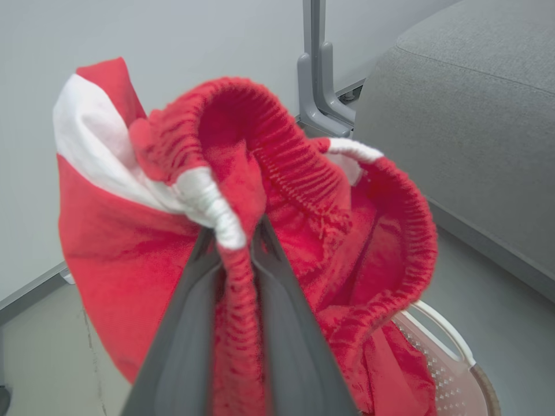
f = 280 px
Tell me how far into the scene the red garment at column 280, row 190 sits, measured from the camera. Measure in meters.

0.097 m

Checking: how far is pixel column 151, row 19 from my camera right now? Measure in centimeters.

43.7 cm

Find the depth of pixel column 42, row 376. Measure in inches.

19.8 in

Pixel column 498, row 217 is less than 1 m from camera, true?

yes

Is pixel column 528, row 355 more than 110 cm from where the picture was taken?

no

